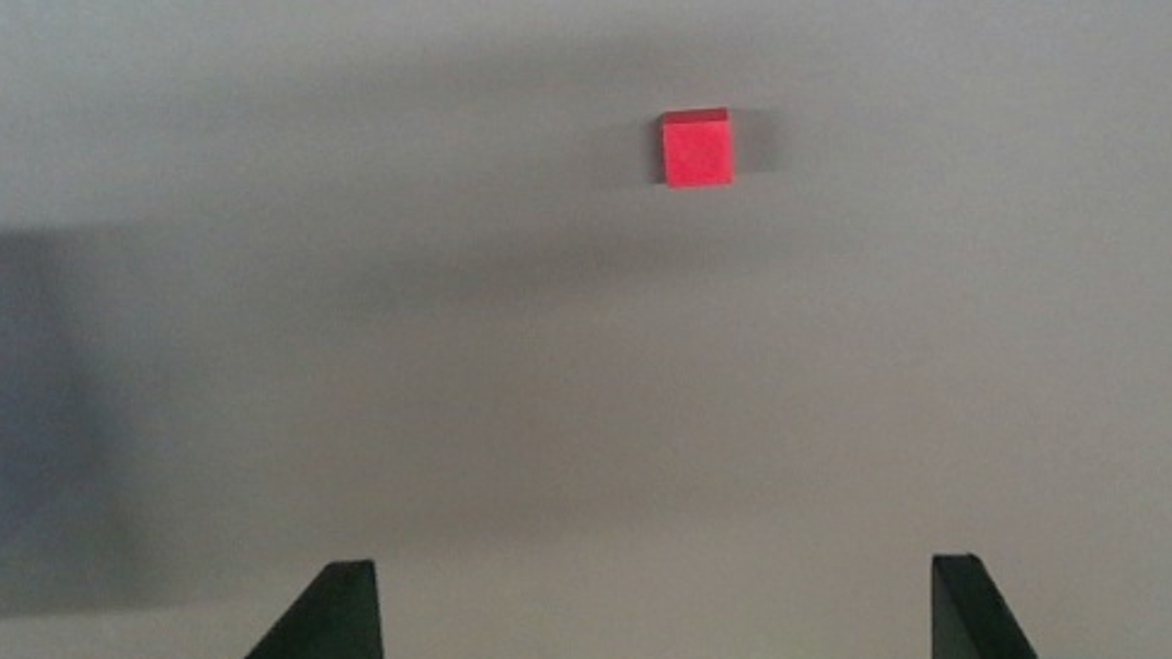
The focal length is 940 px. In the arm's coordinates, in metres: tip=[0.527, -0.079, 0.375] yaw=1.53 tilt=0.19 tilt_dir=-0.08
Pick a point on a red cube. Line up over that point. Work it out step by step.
Red cube: pixel (696, 134)
Going straight down, the gripper lands at: (696, 150)
Offset right in the image ≈ 0.000 m
Offset up in the image ≈ 0.008 m
Image right, in the arm's axes = (cos(yaw), sin(yaw)) = (cos(1.53), sin(1.53)) = (0.041, 0.999)
Image up, in the arm's axes = (-sin(yaw), cos(yaw)) = (-0.999, 0.041)
Move = offset right * image right + offset up * image up = 0.000 * (0.041, 0.999) + 0.008 * (-0.999, 0.041) = (-0.008, 0.000) m
New position = tip + move = (0.527, -0.079) + (-0.008, 0.000) = (0.519, -0.079) m
Length of the move = sqrt((-0.008)^2 + 0.000^2) = 0.008 m
Already lined up (within 0.02 m)? 0.008 < 0.02, so yes
